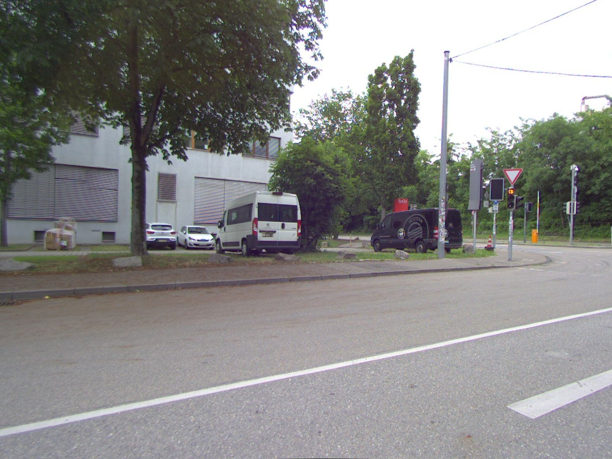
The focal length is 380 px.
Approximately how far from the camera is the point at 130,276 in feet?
31.2

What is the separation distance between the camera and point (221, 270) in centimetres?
1082

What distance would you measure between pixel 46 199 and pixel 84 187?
7.11 ft

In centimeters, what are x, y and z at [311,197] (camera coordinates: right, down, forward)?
(29, -147, 1831)

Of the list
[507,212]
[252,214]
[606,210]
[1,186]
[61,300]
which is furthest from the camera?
[507,212]

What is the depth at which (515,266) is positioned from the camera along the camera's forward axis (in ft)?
45.5

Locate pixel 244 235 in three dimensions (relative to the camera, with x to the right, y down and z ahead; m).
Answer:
(-2.36, 0.21, 14.65)

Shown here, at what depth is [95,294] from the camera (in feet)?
25.9

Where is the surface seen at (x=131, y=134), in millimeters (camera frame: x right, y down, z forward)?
(-5558, -2910, 12350)

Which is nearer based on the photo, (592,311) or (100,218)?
(592,311)

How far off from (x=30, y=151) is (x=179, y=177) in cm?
951

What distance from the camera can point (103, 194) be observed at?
26.1m

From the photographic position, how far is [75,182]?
25.3 meters

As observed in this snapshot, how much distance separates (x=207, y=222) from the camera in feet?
96.0

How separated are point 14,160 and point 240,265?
15838 mm

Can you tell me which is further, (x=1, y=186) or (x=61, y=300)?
(x=1, y=186)

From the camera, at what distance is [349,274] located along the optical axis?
11.4 metres

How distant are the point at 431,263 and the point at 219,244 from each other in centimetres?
935

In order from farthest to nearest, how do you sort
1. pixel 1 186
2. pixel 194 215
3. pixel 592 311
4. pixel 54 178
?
pixel 194 215
pixel 54 178
pixel 1 186
pixel 592 311

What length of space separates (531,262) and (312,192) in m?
10.1

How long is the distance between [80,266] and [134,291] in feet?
10.8

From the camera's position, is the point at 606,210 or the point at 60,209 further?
the point at 606,210

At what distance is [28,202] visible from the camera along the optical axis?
79.2 feet
